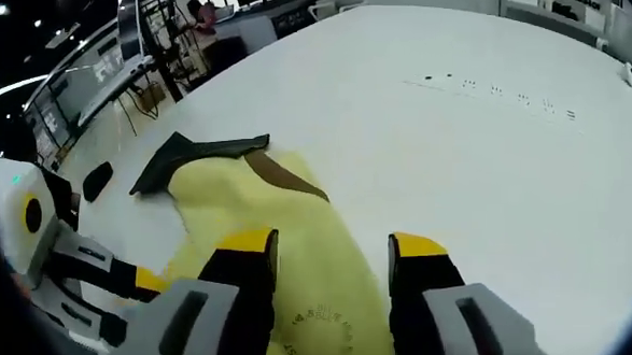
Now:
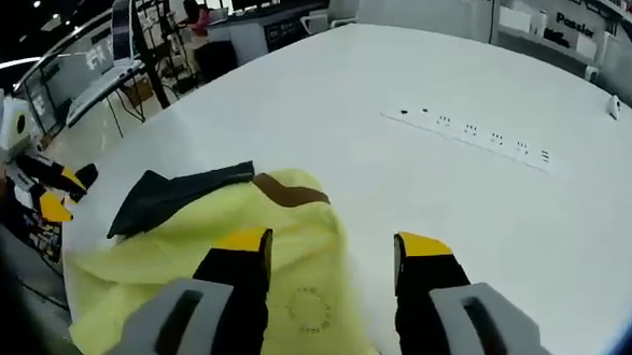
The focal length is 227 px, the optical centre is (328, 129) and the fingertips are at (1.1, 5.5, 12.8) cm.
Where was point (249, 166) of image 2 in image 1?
[265, 138]
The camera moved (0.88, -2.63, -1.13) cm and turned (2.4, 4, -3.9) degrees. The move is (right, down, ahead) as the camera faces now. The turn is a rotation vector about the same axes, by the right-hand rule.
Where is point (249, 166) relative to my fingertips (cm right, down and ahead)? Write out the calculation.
In image 1: (265, 138)
Lens distortion: too large to triangulate
Depth ≈ 25.5 cm
Right of the camera ≈ -9.3 cm
Down from the camera ≈ 4.4 cm
From the fingertips = (right, down, depth) − fingertips = (-9.3, 4.4, 25.5) − (1.1, 5.5, 12.8) = (-10.4, -1.1, 12.7) cm
Between the fingers? no
